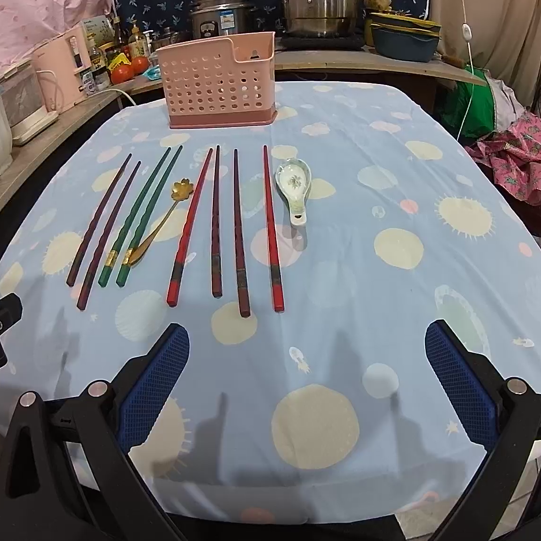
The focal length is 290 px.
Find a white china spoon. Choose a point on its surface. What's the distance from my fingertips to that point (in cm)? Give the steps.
Where the fingertips would meet: at (310, 325), depth: about 12.9 cm
White china spoon: at (294, 184), depth: about 30.5 cm
Ahead = object depth - fingertip depth = 30.5 - 12.9 = 17.6 cm
Right of the fingertips: about -1.5 cm
Down from the fingertips: about -10.0 cm
Total distance = sqrt(ahead^2 + right^2 + down^2) = sqrt(17.6^2 + (-1.5)^2 + (-10.0)^2) = 20.3 cm
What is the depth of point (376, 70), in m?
0.746
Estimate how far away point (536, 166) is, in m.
0.720
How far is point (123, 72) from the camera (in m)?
0.722
